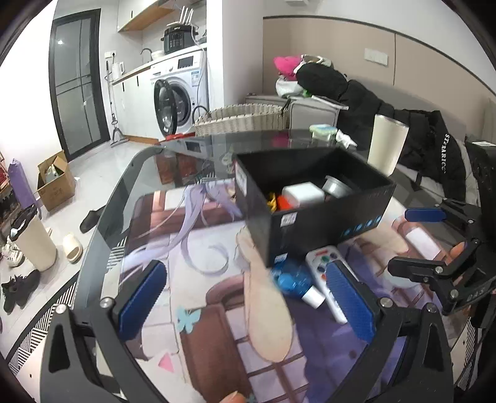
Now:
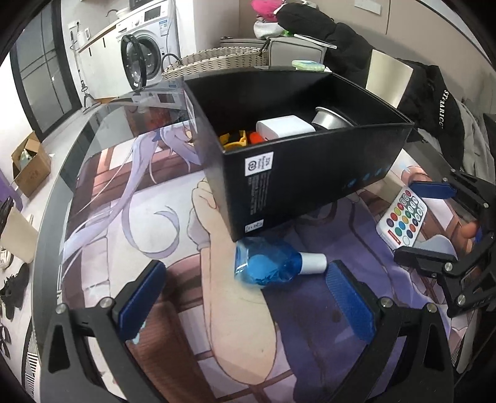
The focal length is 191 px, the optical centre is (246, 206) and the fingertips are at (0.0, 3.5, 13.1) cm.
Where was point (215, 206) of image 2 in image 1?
[253, 245]
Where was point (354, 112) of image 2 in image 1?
[354, 177]
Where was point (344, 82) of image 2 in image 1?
[347, 155]
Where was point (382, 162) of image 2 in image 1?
[371, 216]
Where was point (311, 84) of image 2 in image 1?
[322, 157]
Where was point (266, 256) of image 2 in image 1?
[288, 274]
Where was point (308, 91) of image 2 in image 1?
[320, 163]
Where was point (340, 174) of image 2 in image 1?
[340, 226]
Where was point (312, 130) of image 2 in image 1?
[322, 196]
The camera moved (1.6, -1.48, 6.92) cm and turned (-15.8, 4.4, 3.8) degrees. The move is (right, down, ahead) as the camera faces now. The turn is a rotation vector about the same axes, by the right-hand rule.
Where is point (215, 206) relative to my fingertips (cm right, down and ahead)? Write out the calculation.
In image 1: (253, 245)
Lens distortion: small
Corrected for the turn = (253, 245) rotated by (15.8, -4.4, -3.8) degrees = (239, 192)
Parallax in x = 239 − 215 = 24 px
Pixels from centre = 239 − 246 = -7 px
Depth = (focal length × move right − pixels from centre × move ahead) / parallax = (191 × 1.6 − (-7) × 6.92) / 24 = (305.6 − (-48.44)) / 24 = 354.04 / 24 = 14.8 cm
Right of the camera = (x − centre x) × depth / focal length = (215 − 246) × 14.8 / 191 = -2.4 cm
Down from the camera = (y − centre y) × depth / focal length = (206 − 206) × 14.8 / 191 = 0.0 cm
Offset = (right, down, depth) − fingertips = (-2.4, 0.0, 14.8) − (0.0, 3.5, 13.1) = (-2.4, -3.5, 1.7) cm
If I closed now, would that point be between the fingertips? no
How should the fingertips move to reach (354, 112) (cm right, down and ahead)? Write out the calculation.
In image 1: (354, 177)
Lens distortion: too large to triangulate
Estimated depth ≈ 16.9 cm
Right of the camera ≈ 12.0 cm
Down from the camera ≈ -10.5 cm
Offset = (right, down, depth) − fingertips = (12.0, -10.5, 16.9) − (0.0, 3.5, 13.1) = (12.0, -14.0, 3.8) cm
If I closed now, would that point be between the fingertips? no
